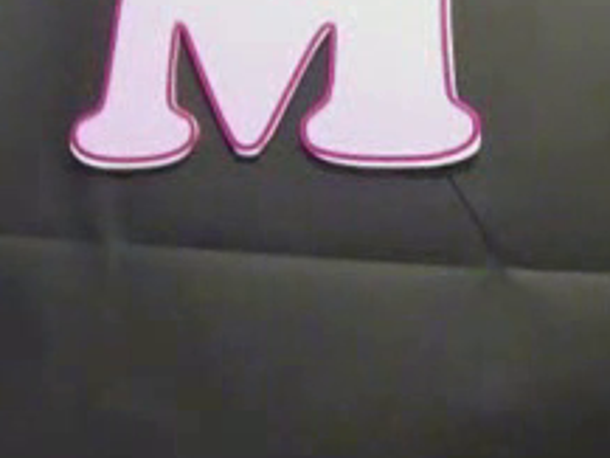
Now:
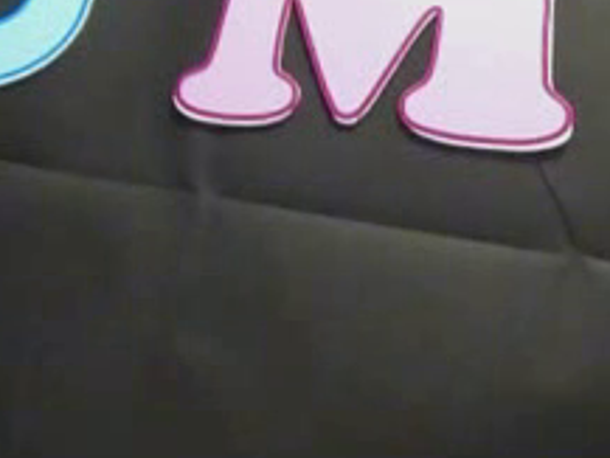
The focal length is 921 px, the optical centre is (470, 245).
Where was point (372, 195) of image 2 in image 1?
[283, 226]
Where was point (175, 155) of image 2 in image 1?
[80, 204]
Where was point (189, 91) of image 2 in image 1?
[86, 136]
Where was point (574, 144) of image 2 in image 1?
[484, 153]
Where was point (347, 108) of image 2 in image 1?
[247, 138]
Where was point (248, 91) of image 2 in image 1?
[145, 131]
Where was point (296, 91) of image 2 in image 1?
[194, 126]
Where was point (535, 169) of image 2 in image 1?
[447, 183]
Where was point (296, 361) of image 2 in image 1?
[229, 404]
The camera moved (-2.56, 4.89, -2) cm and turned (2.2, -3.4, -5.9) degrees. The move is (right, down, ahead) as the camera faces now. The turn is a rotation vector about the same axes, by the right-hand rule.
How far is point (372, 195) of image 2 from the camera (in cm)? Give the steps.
Same point in image 1: (283, 226)
Lens distortion: too large to triangulate
Depth: about 81.2 cm
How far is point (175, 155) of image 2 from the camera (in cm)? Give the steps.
Same point in image 1: (80, 204)
Lens distortion: too large to triangulate
Depth: about 79.6 cm
